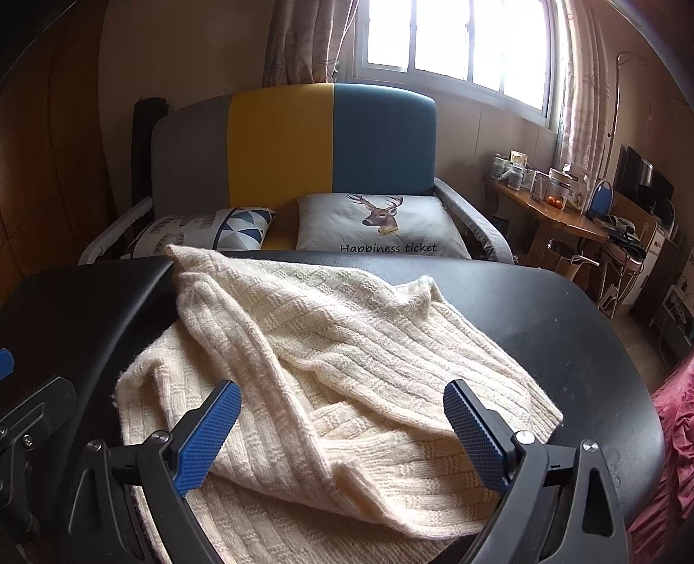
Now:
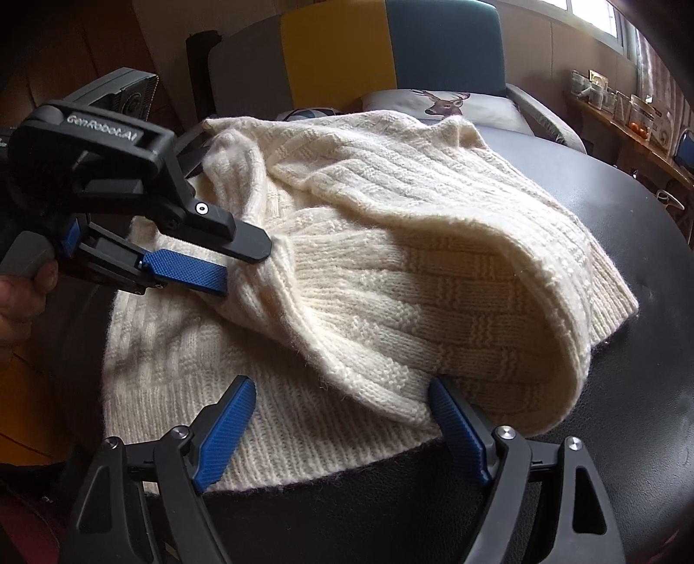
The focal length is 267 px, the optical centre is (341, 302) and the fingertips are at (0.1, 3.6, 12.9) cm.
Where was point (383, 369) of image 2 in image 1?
[430, 517]
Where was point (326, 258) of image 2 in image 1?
[372, 459]
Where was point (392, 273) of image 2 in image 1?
[417, 463]
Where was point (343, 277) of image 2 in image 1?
[389, 472]
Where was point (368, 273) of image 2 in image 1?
[403, 466]
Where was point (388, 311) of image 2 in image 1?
[423, 487]
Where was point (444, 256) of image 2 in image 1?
[445, 443]
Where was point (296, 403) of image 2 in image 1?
[377, 553]
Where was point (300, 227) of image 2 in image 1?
[331, 428]
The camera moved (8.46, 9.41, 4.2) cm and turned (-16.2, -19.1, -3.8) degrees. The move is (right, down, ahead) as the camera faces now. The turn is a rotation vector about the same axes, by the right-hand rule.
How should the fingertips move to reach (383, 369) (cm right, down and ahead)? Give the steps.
In image 1: (430, 517)
Lens distortion: too large to triangulate
Estimated depth ≈ 11.4 cm
Right of the camera = (x − centre x) × depth ÷ focal length = (383 − 341) × 11.4 ÷ 267 = 1.8 cm
Down from the camera = (y − centre y) × depth ÷ focal length = (369 − 302) × 11.4 ÷ 267 = 2.9 cm
Offset = (right, down, depth) − fingertips = (1.8, 2.9, 11.4) − (0.1, 3.6, 12.9) = (1.7, -0.7, -1.5) cm
Between the fingers? maybe
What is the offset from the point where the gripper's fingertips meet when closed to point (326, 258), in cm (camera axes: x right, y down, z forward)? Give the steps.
In image 1: (372, 459)
Lens distortion: too large to triangulate
Estimated depth ≈ 14.3 cm
Right of the camera = (x − centre x) × depth ÷ focal length = (326 − 341) × 14.3 ÷ 267 = -0.8 cm
Down from the camera = (y − centre y) × depth ÷ focal length = (258 − 302) × 14.3 ÷ 267 = -2.4 cm
Offset = (right, down, depth) − fingertips = (-0.8, -2.4, 14.3) − (0.1, 3.6, 12.9) = (-0.9, -6.0, 1.4) cm
Between the fingers? no
